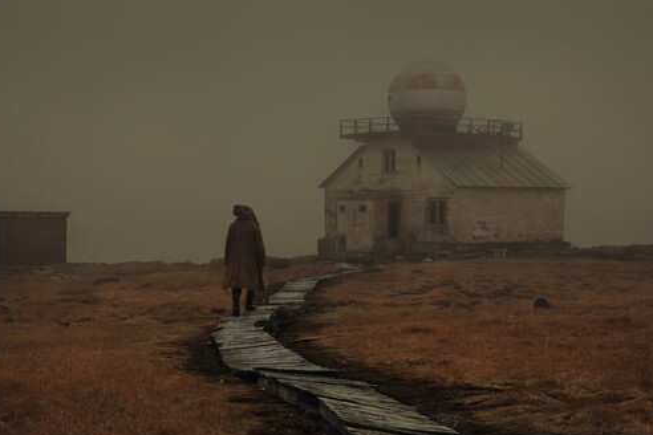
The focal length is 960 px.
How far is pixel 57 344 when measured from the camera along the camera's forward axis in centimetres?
1903

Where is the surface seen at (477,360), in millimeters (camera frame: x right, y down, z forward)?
(2507, 2375, 15976)

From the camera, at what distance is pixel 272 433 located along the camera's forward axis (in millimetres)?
11111

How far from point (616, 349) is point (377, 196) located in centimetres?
3683

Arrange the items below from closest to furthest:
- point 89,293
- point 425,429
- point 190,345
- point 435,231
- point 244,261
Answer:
1. point 425,429
2. point 190,345
3. point 244,261
4. point 89,293
5. point 435,231

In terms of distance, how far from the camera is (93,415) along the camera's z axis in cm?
1145

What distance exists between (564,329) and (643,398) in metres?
7.24

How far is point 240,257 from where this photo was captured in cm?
2237

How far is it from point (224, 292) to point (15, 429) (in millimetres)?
21996

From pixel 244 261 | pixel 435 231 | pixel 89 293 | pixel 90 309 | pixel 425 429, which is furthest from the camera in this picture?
pixel 435 231

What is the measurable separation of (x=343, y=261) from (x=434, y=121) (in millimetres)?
10320

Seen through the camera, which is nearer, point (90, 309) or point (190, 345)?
point (190, 345)

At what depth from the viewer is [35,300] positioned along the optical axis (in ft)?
105

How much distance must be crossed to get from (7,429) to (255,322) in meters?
9.69

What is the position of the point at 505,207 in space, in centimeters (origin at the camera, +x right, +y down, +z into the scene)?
(993, -55, 5348)

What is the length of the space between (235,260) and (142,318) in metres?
4.15

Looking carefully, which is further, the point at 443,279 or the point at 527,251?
the point at 527,251

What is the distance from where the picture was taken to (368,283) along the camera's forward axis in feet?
113

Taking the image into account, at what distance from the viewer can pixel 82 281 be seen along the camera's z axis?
1622 inches

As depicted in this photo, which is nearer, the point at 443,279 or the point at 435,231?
the point at 443,279

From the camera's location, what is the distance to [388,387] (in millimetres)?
13573

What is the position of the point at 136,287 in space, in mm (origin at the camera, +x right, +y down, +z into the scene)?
(-7215, 2642, 36623)

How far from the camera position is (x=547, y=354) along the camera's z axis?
1621 centimetres
